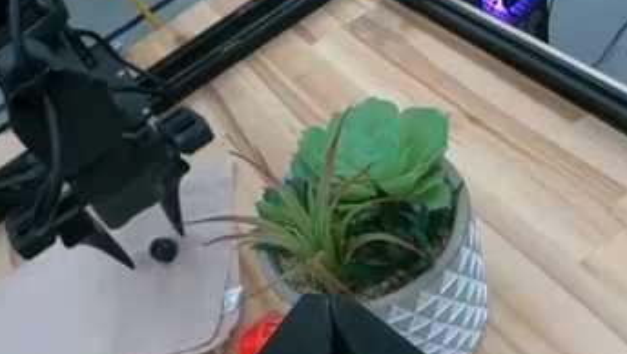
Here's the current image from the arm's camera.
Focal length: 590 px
Compare the depth of the spot at pixel (314, 343) and the spot at pixel (186, 292). Which is farther?
1) the spot at pixel (186, 292) 2) the spot at pixel (314, 343)
Answer:
1) the spot at pixel (186, 292)
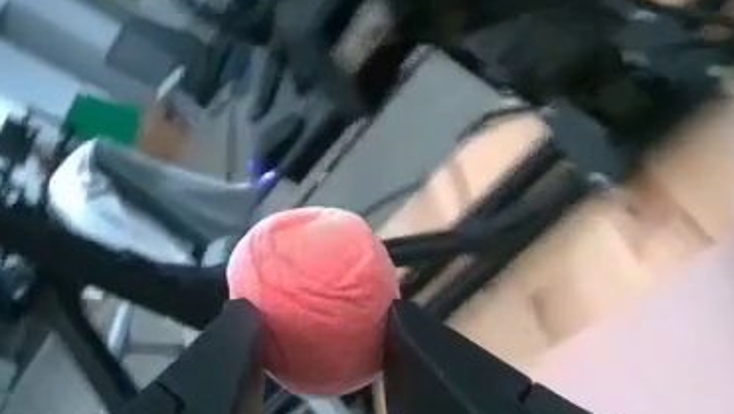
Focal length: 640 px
Compare the depth of the spot at pixel (206, 88) and the spot at pixel (171, 387). Which is farther?
1) the spot at pixel (171, 387) 2) the spot at pixel (206, 88)
Answer:
2) the spot at pixel (206, 88)
